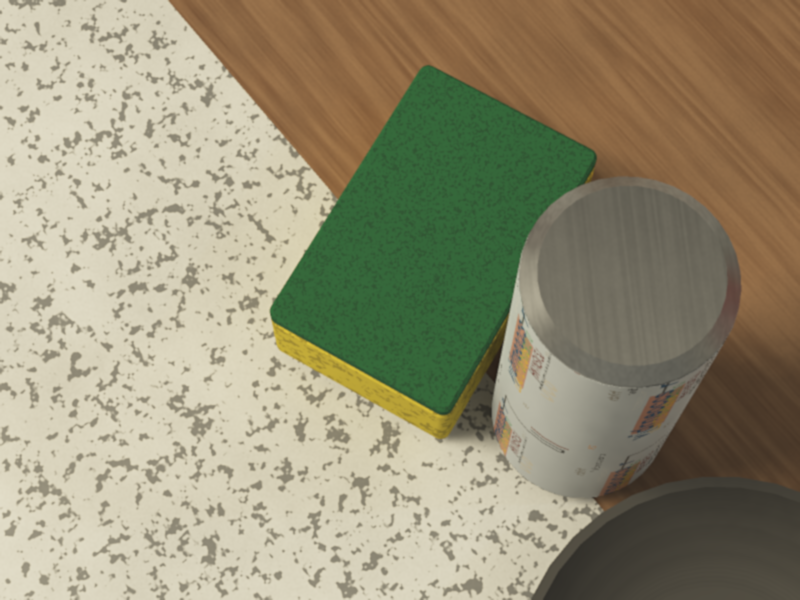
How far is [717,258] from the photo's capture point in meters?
0.424

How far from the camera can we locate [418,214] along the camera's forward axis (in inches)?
20.96

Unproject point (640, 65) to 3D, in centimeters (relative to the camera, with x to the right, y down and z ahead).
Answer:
(7.9, -7.7, 58.7)

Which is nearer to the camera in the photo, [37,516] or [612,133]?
[37,516]

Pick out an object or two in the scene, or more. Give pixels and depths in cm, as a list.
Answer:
- sponge (426, 251): 52.9 cm

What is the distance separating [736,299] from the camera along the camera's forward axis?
424 millimetres

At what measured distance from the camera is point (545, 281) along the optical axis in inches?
16.61

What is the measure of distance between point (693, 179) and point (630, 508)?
4.67 inches

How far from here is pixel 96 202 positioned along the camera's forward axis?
1.877ft

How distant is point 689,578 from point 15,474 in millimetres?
205

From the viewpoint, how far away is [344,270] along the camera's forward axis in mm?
527

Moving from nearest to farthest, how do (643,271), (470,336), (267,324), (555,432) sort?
(643,271)
(555,432)
(470,336)
(267,324)

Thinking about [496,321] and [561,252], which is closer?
[561,252]

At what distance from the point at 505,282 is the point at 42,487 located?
154 millimetres

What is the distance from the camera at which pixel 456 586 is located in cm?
53.4

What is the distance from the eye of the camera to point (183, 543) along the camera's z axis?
1.765 feet

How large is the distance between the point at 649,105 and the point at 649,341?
18.2cm

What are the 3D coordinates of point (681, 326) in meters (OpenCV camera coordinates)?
(0.066, 0.006, 0.419)
